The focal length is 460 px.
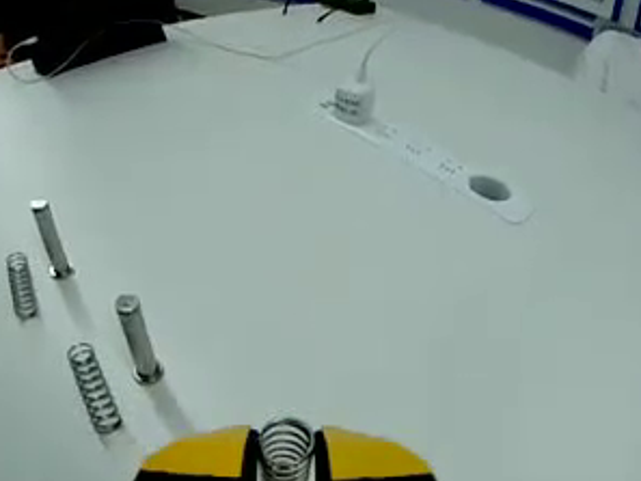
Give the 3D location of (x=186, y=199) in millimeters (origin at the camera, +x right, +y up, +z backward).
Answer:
(-105, 32, -346)

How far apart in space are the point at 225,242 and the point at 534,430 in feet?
0.759

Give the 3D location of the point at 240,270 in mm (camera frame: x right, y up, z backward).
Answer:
(-52, -20, -292)

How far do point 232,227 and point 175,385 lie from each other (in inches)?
5.31

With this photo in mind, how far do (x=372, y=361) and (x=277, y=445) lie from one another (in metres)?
0.138

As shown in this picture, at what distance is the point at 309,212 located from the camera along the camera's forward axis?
347mm

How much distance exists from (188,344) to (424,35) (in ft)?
2.707

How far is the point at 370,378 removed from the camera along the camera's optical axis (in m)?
0.237

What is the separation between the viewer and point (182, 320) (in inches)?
10.02

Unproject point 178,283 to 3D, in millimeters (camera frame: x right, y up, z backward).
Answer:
(-89, -28, -276)

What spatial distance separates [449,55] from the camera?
0.750 meters

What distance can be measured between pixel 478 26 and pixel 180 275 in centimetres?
221.8

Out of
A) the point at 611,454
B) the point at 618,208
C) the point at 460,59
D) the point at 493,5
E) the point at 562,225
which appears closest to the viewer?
the point at 611,454

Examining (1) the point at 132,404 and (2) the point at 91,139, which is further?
(2) the point at 91,139

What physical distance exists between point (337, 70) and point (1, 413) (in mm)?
579

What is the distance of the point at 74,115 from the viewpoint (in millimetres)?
452

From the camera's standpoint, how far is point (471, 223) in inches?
14.02

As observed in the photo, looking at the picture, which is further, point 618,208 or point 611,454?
point 618,208

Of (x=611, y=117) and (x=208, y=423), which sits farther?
(x=611, y=117)

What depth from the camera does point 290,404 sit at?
0.725 feet

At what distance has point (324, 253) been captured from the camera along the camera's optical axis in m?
0.313

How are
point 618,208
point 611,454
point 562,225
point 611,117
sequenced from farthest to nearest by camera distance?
point 611,117
point 618,208
point 562,225
point 611,454

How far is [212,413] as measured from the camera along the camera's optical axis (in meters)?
0.212
